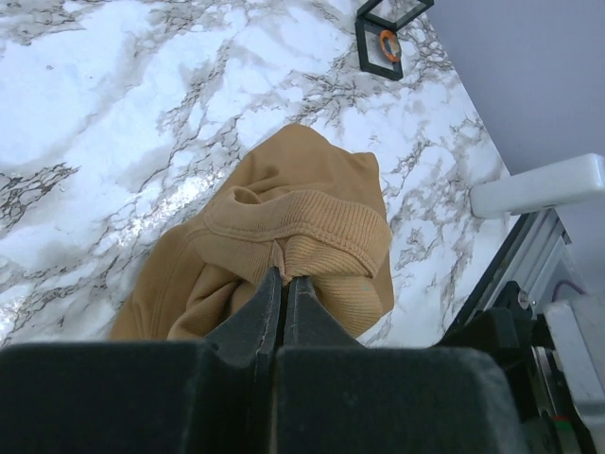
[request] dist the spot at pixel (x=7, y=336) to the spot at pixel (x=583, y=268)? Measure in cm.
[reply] 85.5
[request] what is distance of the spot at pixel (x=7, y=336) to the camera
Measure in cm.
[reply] 24.4
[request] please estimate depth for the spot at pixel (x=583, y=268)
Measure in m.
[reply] 0.694
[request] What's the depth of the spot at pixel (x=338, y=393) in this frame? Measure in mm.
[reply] 31
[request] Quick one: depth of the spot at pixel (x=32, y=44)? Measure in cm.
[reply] 28.0
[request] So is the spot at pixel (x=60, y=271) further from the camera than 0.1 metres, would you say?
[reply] Yep
